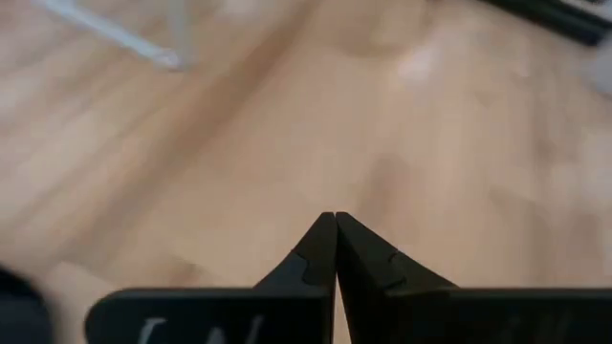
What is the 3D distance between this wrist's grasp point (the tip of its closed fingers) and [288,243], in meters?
0.085

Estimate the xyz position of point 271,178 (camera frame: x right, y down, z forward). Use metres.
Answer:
(-0.026, 0.002, 0.212)

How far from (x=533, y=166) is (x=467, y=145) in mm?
65

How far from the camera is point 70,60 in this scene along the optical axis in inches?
9.12

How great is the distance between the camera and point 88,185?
18.1 cm

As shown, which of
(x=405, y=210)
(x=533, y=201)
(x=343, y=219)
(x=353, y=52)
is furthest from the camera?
(x=353, y=52)

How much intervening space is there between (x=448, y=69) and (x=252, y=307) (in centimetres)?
37.3

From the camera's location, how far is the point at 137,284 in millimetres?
158

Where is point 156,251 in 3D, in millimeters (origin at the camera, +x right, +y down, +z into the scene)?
(-84, 42, 169)

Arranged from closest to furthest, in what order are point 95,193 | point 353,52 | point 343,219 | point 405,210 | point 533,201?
point 343,219, point 95,193, point 405,210, point 533,201, point 353,52

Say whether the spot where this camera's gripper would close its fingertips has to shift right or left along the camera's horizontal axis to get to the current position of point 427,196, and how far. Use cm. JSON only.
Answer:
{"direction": "right", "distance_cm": 8.0}

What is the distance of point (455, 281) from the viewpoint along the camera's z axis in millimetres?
198

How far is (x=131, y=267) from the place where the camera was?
0.162 meters

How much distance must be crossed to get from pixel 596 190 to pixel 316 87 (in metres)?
0.273

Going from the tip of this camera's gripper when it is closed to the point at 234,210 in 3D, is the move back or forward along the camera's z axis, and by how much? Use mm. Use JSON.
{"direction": "forward", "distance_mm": 83}

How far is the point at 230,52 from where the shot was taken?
0.912ft

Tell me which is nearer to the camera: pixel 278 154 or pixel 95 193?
pixel 95 193

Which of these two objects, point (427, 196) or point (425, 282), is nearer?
point (425, 282)

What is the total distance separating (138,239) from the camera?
0.559 ft

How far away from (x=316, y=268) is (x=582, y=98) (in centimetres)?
46.4

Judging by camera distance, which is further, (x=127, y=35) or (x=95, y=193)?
(x=127, y=35)

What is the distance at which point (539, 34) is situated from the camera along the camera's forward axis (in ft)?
1.480

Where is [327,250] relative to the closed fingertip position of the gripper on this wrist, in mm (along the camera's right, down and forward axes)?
(-6, -1, -34)

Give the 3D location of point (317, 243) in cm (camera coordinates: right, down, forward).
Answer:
(0.2, 1.7, 7.9)

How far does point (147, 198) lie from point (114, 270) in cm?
4.4

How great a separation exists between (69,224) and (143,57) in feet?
0.482

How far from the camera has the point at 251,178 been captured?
0.209m
